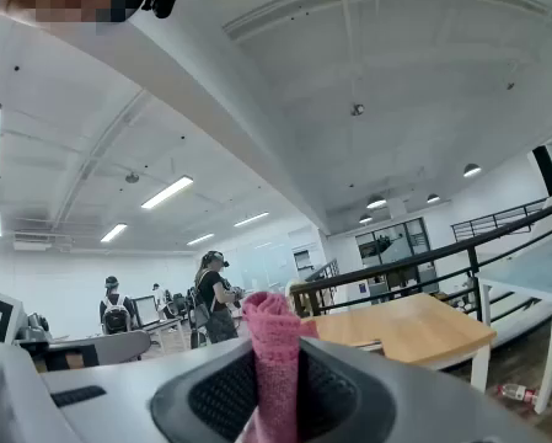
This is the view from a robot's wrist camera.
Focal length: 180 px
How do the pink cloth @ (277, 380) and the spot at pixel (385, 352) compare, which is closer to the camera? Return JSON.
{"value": "pink cloth @ (277, 380)"}
